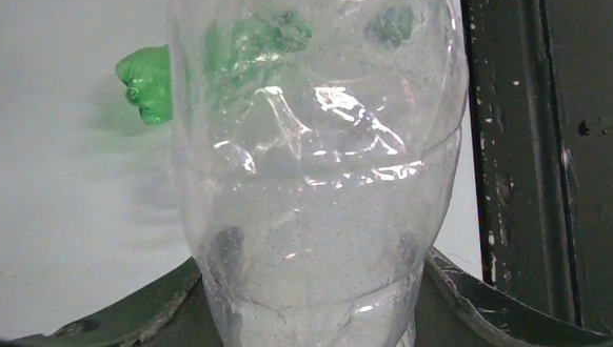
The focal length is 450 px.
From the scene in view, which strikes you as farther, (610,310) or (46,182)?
(46,182)

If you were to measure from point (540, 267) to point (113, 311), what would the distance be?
324 mm

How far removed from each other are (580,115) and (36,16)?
51.1 cm

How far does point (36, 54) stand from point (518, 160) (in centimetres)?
45.7

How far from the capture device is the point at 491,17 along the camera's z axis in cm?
37.5

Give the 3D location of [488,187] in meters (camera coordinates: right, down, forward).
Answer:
(0.143, 0.011, 0.347)

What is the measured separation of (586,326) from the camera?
1.019ft

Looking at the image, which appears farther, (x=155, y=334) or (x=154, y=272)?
(x=154, y=272)

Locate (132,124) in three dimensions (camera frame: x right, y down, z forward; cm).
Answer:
(-15.8, -4.4, 42.1)

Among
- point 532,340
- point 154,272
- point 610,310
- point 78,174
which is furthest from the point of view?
point 78,174

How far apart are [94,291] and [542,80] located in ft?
1.361

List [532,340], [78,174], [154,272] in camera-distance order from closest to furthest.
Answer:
[532,340]
[154,272]
[78,174]

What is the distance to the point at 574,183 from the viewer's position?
1.091 feet

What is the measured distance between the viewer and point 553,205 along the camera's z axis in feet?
1.096

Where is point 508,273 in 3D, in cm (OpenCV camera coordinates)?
(15.3, 7.6, 33.1)

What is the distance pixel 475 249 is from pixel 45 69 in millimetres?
429

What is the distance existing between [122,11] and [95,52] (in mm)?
48

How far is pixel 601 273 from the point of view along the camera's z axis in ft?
1.037

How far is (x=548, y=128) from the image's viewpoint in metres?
0.346

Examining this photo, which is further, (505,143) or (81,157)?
(81,157)

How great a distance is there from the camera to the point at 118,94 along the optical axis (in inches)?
16.97

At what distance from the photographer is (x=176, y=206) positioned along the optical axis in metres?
0.396

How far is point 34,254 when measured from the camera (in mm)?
414
